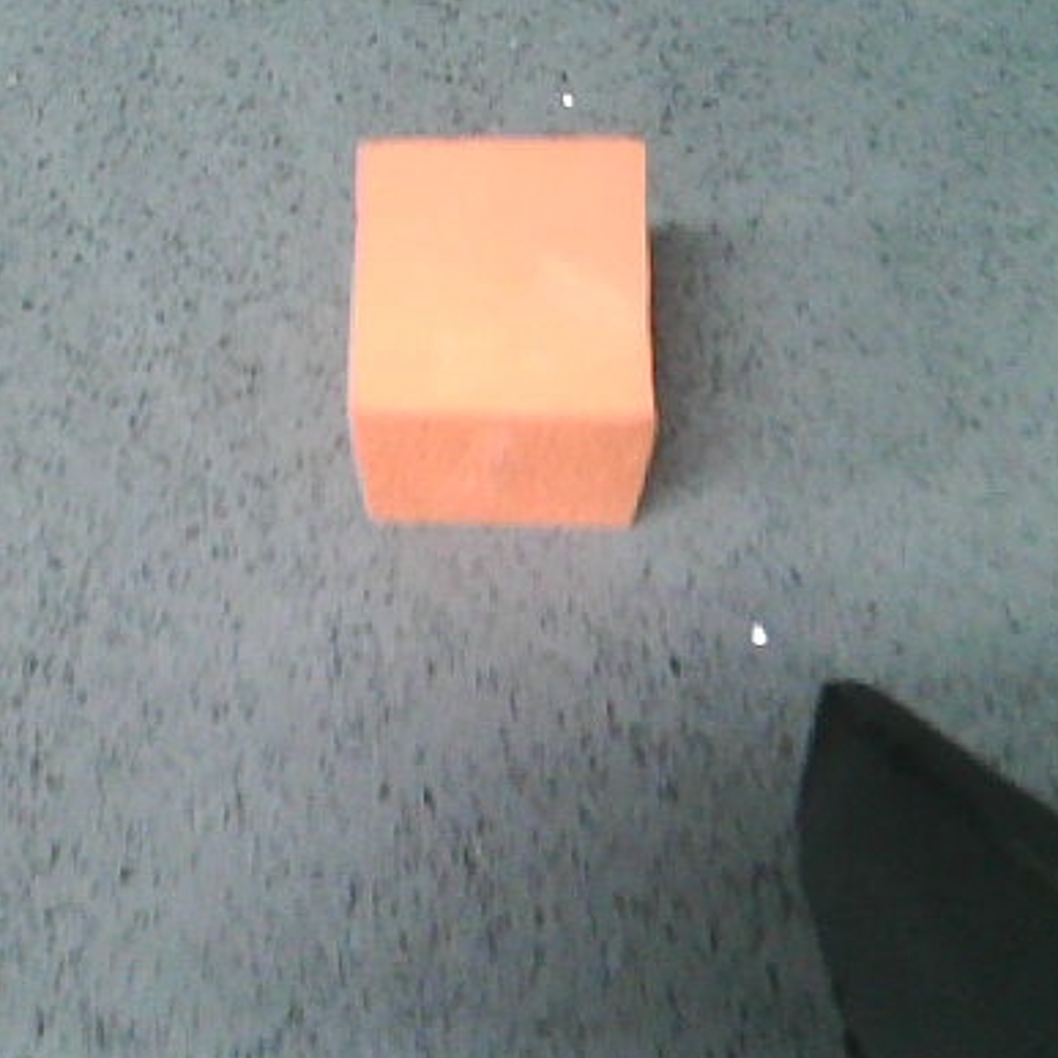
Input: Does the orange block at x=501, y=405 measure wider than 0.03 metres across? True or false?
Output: true
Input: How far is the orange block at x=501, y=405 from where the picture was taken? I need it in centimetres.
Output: The depth is 25.3 centimetres.
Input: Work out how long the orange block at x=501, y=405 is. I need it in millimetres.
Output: 83 millimetres end to end.
